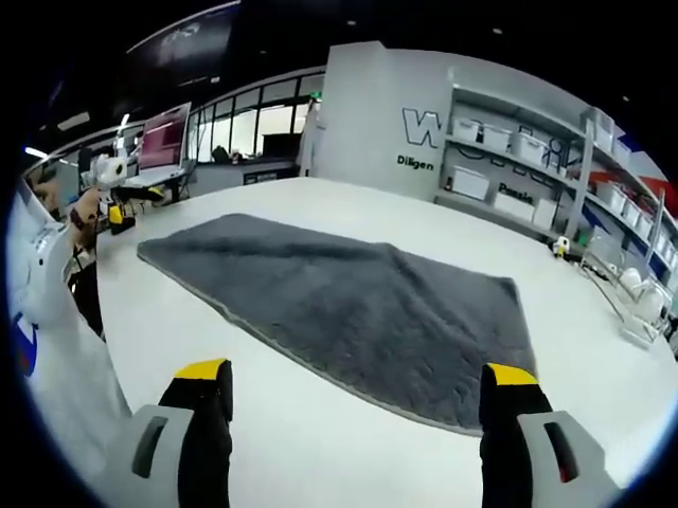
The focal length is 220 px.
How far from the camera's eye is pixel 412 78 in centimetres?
200.0

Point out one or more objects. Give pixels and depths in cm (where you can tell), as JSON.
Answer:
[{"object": "monitor", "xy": [161, 138]}, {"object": "wire rack", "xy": [636, 302]}, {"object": "towel", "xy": [351, 307], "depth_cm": 27.8}]

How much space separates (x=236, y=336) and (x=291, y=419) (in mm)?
116

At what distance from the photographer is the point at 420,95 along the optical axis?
2076mm

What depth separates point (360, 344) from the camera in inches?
8.75

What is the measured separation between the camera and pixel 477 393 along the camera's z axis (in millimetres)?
173

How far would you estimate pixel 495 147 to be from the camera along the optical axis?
1622mm

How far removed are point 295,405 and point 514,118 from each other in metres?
2.993

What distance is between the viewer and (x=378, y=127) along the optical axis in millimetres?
2445

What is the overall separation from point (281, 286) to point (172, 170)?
0.641 meters

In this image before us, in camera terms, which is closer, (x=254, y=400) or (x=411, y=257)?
(x=254, y=400)

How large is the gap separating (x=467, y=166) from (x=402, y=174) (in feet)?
2.735

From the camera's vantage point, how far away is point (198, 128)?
4732 millimetres

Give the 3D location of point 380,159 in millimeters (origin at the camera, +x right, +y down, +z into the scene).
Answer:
(369, -1346, 2627)

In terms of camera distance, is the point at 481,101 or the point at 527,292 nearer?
the point at 527,292

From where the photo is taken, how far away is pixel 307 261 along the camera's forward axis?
0.367 m

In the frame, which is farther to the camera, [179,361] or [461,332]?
[461,332]

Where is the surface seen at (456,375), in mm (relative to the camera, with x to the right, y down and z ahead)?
(107, 114, 194)
